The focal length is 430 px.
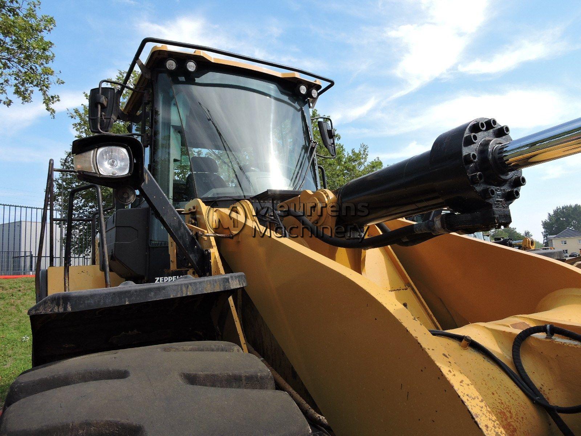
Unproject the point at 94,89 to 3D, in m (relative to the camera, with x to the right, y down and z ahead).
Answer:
(-1.54, -1.01, 3.38)

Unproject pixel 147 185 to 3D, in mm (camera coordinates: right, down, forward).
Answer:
(-739, -166, 2217)

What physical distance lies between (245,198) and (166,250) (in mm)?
709

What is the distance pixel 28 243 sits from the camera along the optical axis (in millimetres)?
16969

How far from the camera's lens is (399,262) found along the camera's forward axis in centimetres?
325

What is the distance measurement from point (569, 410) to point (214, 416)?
119 centimetres

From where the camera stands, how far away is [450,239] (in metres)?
3.17

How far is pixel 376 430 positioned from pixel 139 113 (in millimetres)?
4242

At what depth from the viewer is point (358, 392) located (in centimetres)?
162

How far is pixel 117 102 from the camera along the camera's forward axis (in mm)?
3426

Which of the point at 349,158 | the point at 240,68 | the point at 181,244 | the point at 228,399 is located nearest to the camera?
the point at 228,399

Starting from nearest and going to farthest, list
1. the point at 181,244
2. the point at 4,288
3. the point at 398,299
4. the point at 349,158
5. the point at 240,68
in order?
the point at 181,244 → the point at 398,299 → the point at 240,68 → the point at 4,288 → the point at 349,158

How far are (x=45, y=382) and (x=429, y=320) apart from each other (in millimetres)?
2335

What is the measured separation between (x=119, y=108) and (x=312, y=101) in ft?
6.00

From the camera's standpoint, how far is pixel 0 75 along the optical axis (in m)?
10.6

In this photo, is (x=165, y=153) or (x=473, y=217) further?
(x=165, y=153)

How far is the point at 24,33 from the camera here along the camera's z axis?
10531 mm

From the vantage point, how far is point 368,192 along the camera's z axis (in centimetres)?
243

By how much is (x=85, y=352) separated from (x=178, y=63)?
2.44 m

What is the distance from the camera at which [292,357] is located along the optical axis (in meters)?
1.97

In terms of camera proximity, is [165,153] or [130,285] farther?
[165,153]

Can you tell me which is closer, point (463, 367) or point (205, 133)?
point (463, 367)

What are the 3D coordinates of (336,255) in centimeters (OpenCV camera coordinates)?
(29, 24, 272)
